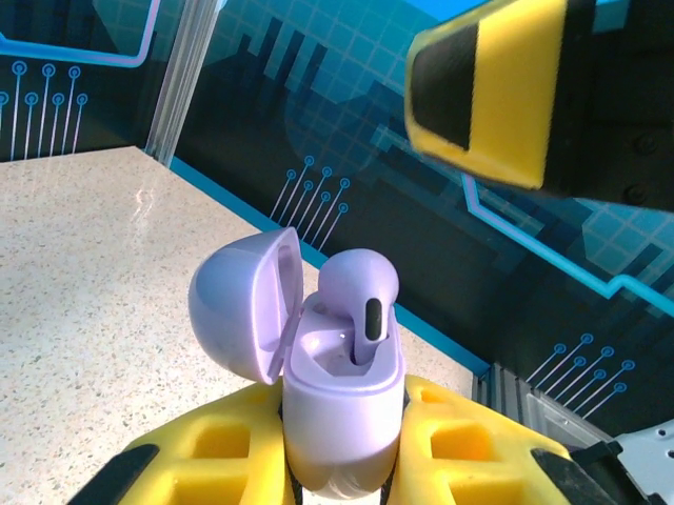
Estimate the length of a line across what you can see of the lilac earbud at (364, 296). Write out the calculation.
Physical span ≈ 1.9 cm
Edges: (340, 253), (386, 334)
Apparent span = √((386 − 340)² + (334 − 253)²) = 93 px
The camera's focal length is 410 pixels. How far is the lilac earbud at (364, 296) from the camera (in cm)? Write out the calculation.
Depth = focal length × physical span ÷ apparent span = 410 × 1.9 ÷ 93 = 8.4 cm
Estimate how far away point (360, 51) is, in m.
0.622
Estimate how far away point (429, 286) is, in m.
0.706
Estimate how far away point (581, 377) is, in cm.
66.4
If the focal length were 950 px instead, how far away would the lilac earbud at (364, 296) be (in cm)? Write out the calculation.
Depth = focal length × physical span ÷ apparent span = 950 × 1.9 ÷ 93 = 19.4 cm
